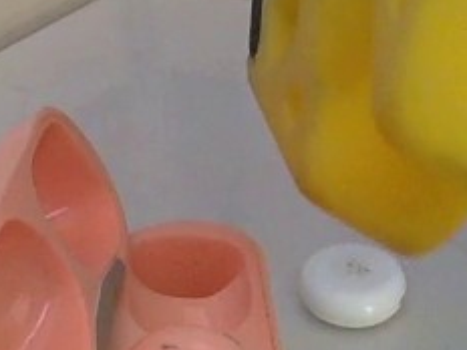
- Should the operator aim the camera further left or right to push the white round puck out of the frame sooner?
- left
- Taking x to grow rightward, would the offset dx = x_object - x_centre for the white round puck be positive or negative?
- positive
